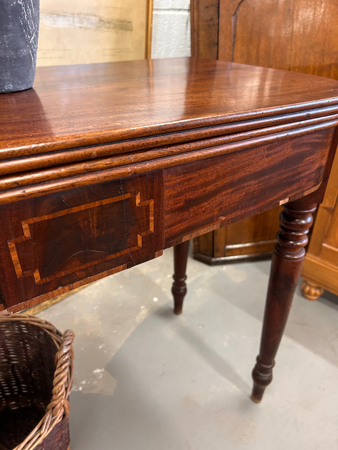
Question: Say how far the surface at x=244, y=358 is from the braided basket handle near x=63, y=376.
Answer: 616 millimeters.

Question: Please give distance of the dark wood panel near x=242, y=182 from the surface at x=171, y=185.
Answer: 150 millimeters.

Question: How far is the braided basket handle near x=63, y=376 from me, looking through this camera?
Answer: 956 millimeters.

Question: Guess how far the dark wood panel near x=242, y=182 is from the lens.
Answer: 860 millimeters.

